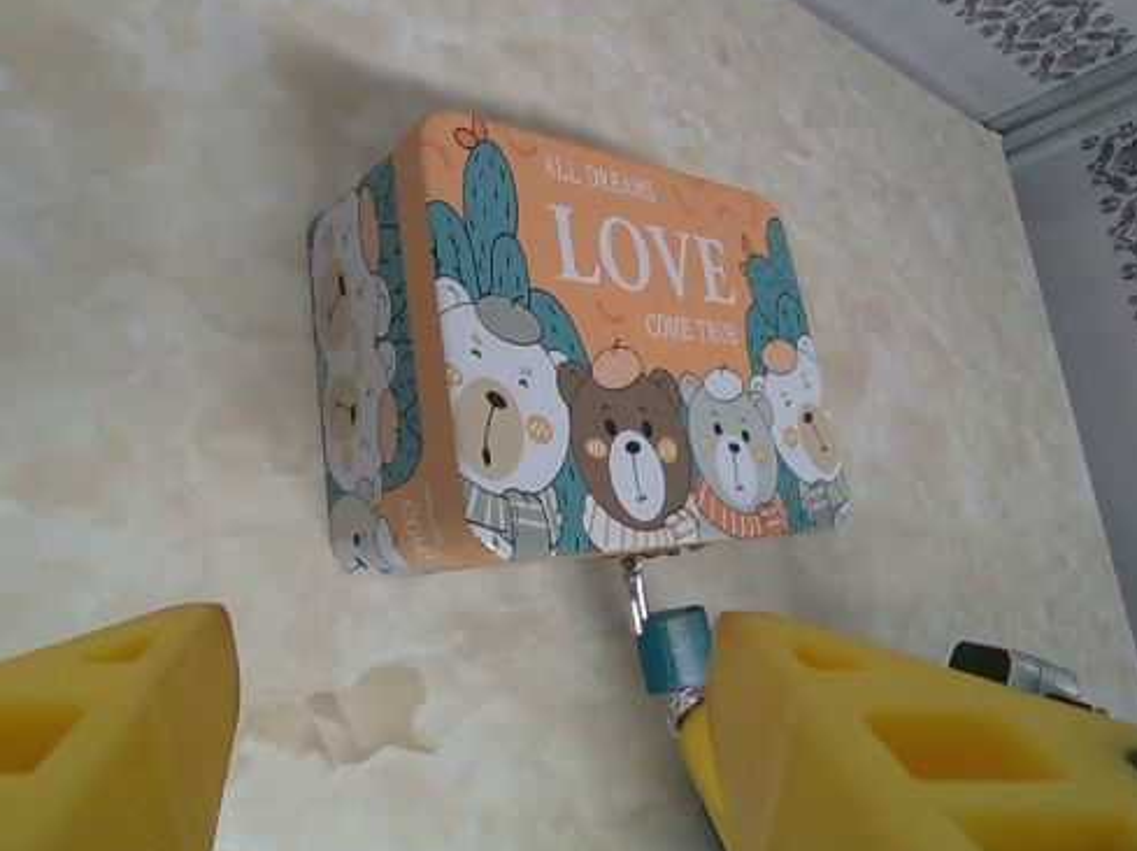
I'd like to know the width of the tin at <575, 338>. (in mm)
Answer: 127 mm
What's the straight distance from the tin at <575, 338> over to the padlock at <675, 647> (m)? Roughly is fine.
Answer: 0.12 m
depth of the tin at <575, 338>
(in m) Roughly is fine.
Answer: 0.27 m
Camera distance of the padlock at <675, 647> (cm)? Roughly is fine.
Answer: 30 cm
